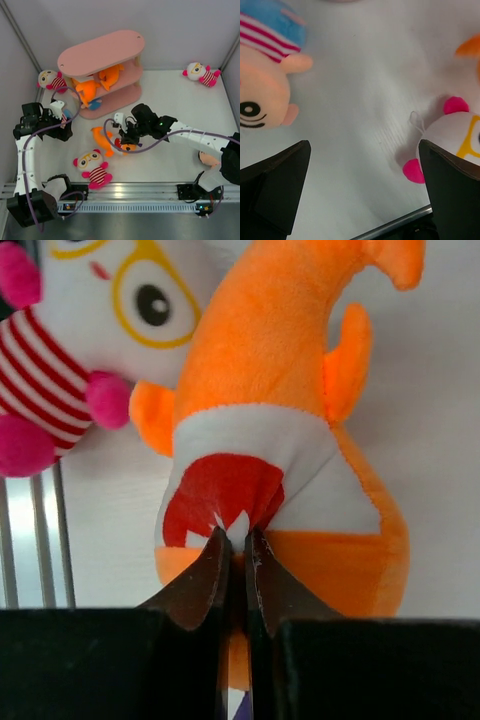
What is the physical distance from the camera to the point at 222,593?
3.42 inches

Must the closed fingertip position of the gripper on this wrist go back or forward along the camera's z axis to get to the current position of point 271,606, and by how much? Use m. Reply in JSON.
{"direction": "back", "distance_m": 0.071}

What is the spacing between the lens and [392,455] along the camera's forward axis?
0.272 metres

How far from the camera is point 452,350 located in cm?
27.0

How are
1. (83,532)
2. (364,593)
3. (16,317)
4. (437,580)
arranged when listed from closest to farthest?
(364,593) < (16,317) < (437,580) < (83,532)

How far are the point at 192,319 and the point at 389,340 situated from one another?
0.141 m

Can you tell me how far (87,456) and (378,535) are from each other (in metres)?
0.231

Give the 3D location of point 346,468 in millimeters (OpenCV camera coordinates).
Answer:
(40, -4, 148)

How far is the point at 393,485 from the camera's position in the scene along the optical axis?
0.271 meters

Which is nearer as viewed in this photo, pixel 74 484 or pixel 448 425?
pixel 448 425

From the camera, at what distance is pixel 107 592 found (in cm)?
29.2

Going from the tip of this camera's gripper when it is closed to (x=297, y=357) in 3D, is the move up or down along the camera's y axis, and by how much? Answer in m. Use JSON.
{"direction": "up", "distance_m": 0.069}

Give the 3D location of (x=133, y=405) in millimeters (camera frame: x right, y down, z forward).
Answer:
(-48, -34, 178)

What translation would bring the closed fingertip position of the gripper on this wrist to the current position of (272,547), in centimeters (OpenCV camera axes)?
(1.1, 0.3, -1.0)

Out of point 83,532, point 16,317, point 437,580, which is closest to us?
point 16,317

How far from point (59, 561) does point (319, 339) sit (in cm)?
24.8

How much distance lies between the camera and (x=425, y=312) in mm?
273

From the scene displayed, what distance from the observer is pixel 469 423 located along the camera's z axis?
267 mm

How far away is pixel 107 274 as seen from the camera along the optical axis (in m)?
0.219

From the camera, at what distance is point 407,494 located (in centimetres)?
27.0

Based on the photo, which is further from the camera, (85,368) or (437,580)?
(437,580)

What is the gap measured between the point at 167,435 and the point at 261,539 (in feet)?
0.250

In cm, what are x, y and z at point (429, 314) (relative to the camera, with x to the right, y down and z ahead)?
(13.5, -11.7, 27.3)

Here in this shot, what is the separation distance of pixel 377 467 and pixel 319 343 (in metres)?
0.141

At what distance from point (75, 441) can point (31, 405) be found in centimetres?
3.8

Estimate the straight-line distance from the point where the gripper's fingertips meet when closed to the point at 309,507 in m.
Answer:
0.028

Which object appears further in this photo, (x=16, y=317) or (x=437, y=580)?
(x=437, y=580)
